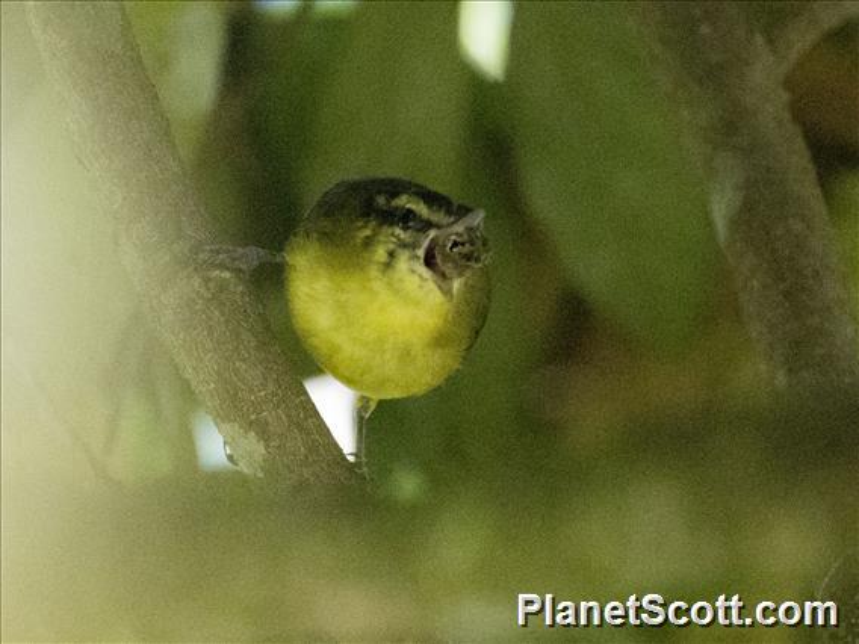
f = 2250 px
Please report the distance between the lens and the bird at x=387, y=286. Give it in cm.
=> 50.9
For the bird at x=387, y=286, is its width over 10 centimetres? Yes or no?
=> no
